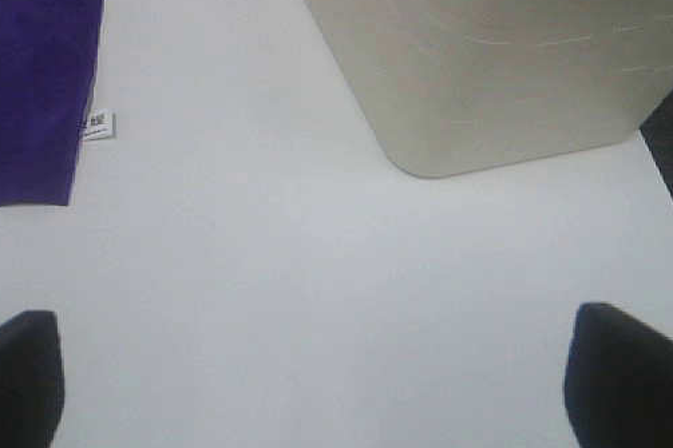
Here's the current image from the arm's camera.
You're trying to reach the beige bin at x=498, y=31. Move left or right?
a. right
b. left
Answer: a
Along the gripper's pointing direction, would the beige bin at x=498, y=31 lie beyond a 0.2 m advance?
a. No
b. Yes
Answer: b
